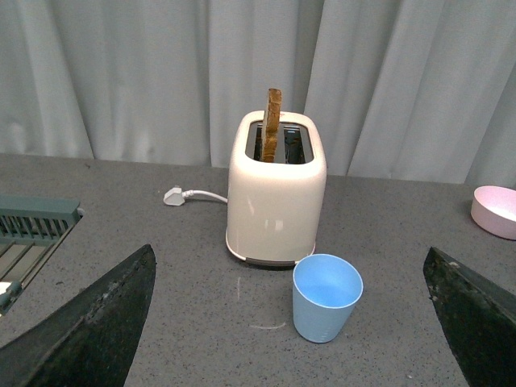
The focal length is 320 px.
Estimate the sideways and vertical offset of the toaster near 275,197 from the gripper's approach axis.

You'd move 0.012 meters right and 0.135 meters down.

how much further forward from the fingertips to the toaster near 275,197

Roughly 0.271 meters ahead of the tips.

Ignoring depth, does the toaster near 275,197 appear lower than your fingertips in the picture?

No.

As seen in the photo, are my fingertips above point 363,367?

Yes.

